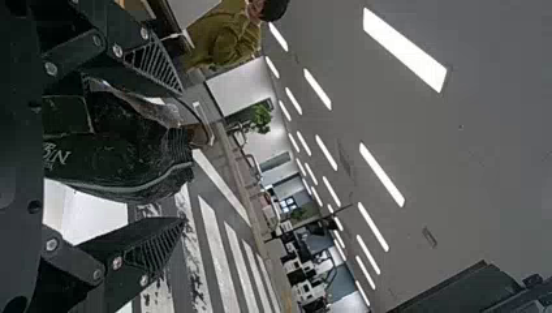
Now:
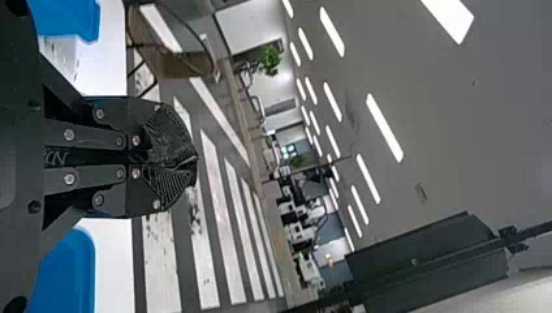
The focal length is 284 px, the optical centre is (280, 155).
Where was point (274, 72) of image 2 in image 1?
[266, 129]
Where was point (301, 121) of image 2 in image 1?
[297, 173]
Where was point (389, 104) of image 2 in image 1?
[382, 151]
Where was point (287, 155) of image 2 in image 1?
[286, 209]
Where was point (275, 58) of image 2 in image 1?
[266, 116]
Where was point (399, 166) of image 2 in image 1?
[402, 211]
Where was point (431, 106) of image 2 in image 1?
[423, 150]
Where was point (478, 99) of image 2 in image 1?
[468, 141]
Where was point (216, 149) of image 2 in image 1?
[215, 214]
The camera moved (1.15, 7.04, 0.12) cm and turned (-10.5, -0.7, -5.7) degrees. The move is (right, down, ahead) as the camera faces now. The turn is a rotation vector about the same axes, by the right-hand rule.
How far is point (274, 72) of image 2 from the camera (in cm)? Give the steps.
In image 1: (266, 129)
Lens distortion: small
Corrected for the turn = (266, 129) rotated by (10.5, 0.7, 5.7) degrees = (274, 74)
Disparity in y = 74 − 72 = 2 px, too small to triangulate
Depth by eye ≈ 843.9 cm
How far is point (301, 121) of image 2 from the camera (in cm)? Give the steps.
In image 1: (297, 173)
Lens distortion: small
Corrected for the turn = (297, 173) rotated by (10.5, 0.7, 5.7) degrees = (301, 123)
Disparity in y = 123 − 121 = 2 px, too small to triangulate
Depth by eye ≈ 887.1 cm
